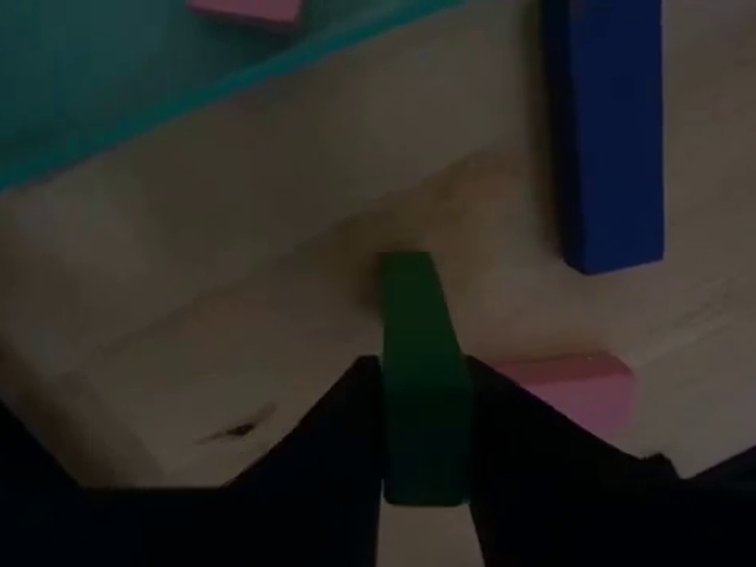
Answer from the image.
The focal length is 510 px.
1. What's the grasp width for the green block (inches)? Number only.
0.6
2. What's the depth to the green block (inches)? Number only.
3.4
